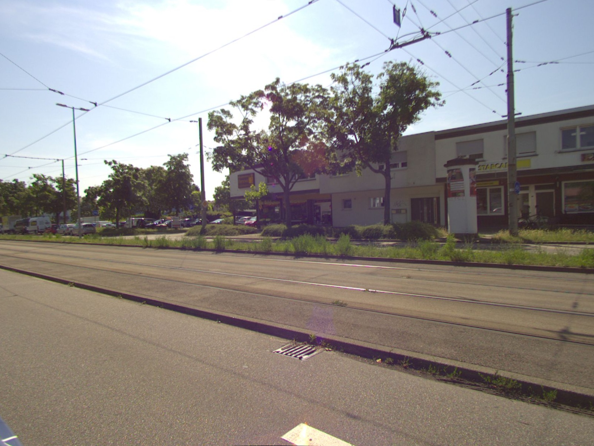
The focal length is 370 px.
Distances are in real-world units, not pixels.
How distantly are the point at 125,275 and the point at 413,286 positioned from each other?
25.4 feet

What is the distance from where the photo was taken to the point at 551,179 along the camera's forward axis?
2508cm

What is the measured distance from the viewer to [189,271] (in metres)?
10.6

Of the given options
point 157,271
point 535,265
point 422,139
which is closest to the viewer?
point 535,265

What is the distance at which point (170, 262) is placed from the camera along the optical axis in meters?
13.2

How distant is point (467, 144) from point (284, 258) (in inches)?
744

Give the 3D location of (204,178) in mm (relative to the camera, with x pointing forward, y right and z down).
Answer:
(33693, -8570, -3972)

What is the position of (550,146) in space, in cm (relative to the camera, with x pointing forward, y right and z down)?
(2338, 1524, -447)

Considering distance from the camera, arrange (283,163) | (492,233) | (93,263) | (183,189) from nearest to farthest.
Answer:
(93,263)
(492,233)
(283,163)
(183,189)

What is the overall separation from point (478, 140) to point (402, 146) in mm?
5148

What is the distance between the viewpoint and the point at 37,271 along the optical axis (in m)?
11.8

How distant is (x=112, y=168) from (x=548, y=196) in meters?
45.7

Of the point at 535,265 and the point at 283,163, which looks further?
the point at 283,163

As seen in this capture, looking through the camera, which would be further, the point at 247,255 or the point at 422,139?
the point at 422,139

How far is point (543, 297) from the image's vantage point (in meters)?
6.32

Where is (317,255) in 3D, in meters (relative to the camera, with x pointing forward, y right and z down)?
(12.78, 0.71, 1.07)

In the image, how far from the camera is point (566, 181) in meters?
24.6

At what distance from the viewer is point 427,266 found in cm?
1016

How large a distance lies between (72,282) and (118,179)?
40524 mm

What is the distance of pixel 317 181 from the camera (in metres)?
33.7

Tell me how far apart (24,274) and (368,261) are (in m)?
11.1

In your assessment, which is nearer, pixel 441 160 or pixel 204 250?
pixel 204 250

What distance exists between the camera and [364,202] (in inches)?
1301
